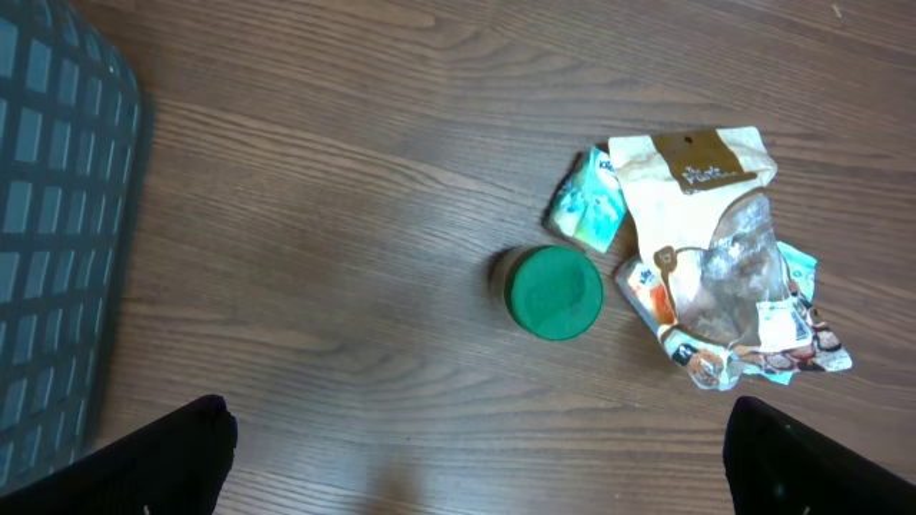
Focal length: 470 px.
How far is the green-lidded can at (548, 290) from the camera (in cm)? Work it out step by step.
Actual size ~ 6.2 cm
Edge pixels: (548, 246), (548, 338)
Apparent size = 338 - 246 = 92 px
Distance from the camera = focal length * actual size / apparent size = 470 * 6.2 / 92 = 31.7 cm
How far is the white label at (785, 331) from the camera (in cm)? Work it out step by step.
Actual size ~ 3.8 cm
Edge pixels: (782, 301), (787, 349)
Apparent size = sqrt((787 - 782)**2 + (349 - 301)**2) = 48 px
Distance from the camera = focal length * actual size / apparent size = 470 * 3.8 / 48 = 37.2 cm
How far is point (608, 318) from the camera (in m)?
0.408
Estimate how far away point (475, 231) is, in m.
0.394
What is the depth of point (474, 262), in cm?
39.4
